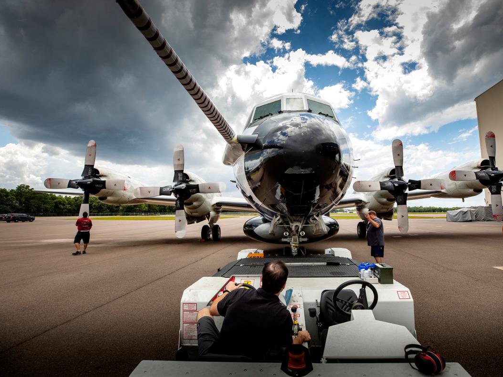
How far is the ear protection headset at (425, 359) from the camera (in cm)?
156.7
